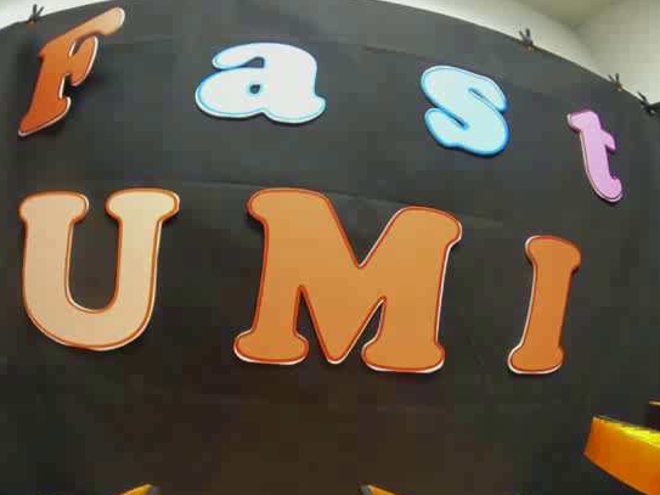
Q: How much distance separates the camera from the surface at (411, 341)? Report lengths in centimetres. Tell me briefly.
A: Roughly 62.3 centimetres.
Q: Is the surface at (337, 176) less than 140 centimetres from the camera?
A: yep
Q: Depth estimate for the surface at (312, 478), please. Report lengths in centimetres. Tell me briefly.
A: The camera is 57.9 centimetres from the surface at (312, 478).
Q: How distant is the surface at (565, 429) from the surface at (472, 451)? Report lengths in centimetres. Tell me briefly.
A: It's about 26.5 centimetres.
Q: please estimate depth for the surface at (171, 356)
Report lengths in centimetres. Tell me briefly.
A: The depth is 57.4 centimetres.
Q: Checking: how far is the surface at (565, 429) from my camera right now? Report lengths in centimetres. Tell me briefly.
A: Somewhere near 65.8 centimetres.
